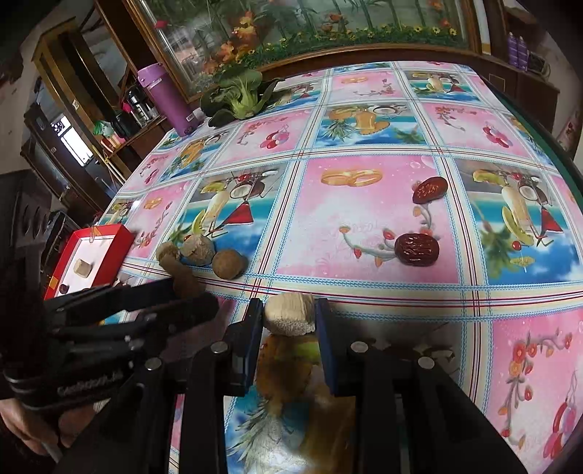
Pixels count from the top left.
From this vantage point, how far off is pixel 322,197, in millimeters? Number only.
180
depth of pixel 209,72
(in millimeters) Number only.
1010
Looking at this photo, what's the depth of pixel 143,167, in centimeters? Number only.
42.8
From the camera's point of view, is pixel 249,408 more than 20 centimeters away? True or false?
False
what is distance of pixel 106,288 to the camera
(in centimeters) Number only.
13.7
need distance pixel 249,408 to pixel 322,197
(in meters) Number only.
0.162
